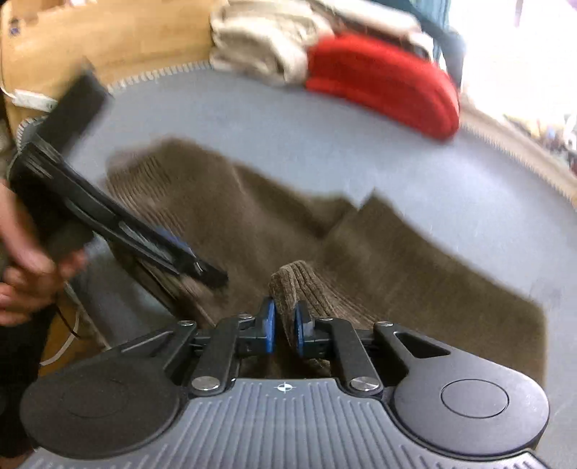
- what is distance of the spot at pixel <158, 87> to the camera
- The spot at pixel <158, 87> sits about 0.870 meters away.
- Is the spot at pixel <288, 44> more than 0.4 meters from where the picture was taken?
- Yes.
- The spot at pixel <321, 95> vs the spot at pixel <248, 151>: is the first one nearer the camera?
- No.
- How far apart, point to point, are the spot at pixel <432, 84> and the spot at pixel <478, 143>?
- Close to 0.511 meters.
